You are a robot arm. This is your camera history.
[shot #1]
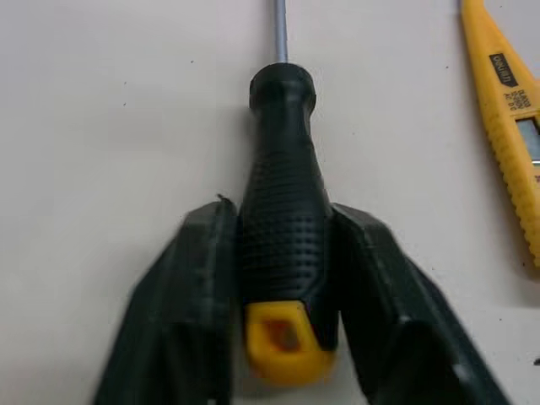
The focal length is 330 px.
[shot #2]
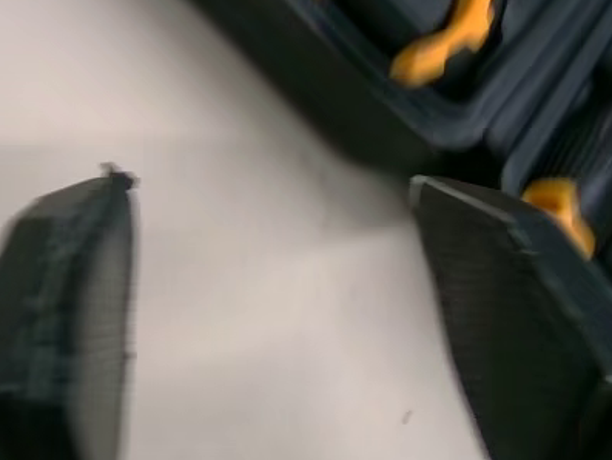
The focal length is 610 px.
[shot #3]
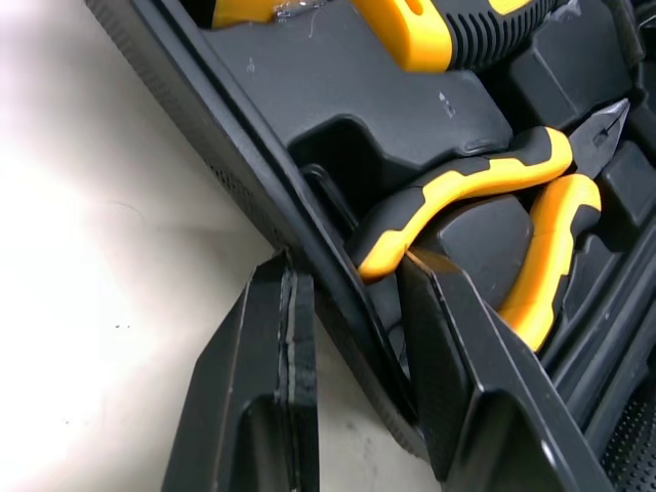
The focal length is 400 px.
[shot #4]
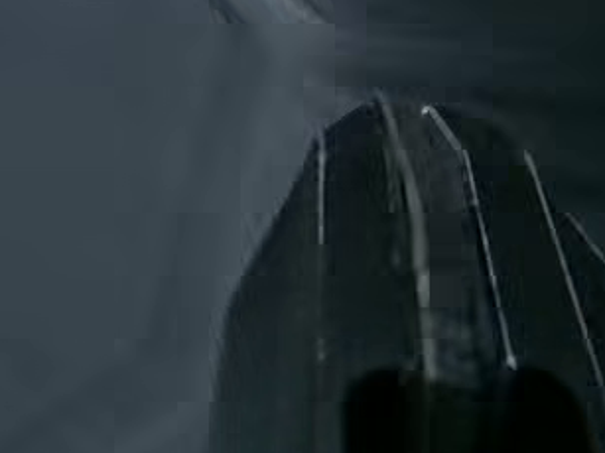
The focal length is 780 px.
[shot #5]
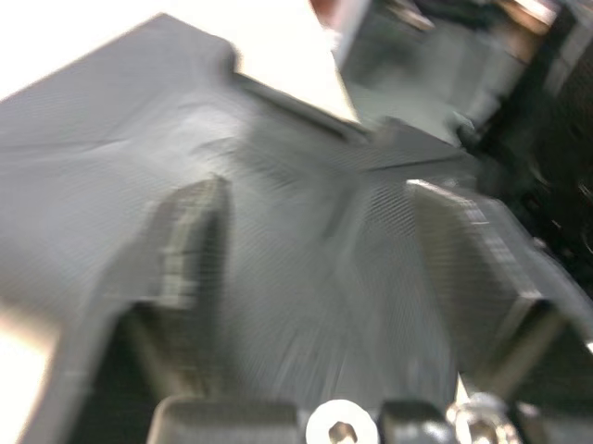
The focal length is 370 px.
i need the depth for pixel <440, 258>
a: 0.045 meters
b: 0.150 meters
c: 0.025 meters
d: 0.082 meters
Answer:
d
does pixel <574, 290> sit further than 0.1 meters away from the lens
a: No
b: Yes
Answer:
a
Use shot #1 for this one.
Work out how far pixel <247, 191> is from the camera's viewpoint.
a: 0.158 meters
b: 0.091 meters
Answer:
b
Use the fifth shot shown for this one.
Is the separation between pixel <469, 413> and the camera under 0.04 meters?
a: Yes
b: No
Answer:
b
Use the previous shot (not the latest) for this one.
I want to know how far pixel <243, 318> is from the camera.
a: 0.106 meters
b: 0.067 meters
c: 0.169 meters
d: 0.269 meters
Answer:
b
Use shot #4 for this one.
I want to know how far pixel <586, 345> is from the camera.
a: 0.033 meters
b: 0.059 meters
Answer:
b
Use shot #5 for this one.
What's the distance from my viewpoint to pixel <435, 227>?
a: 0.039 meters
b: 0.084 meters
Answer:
b
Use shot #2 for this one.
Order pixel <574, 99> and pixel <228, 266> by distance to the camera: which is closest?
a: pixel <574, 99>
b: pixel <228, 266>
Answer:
b
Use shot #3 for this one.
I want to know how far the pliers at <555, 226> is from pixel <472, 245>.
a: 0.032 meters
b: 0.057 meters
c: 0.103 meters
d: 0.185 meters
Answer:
a
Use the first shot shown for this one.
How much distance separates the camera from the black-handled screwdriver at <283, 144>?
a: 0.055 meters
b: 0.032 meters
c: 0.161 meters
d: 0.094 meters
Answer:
d
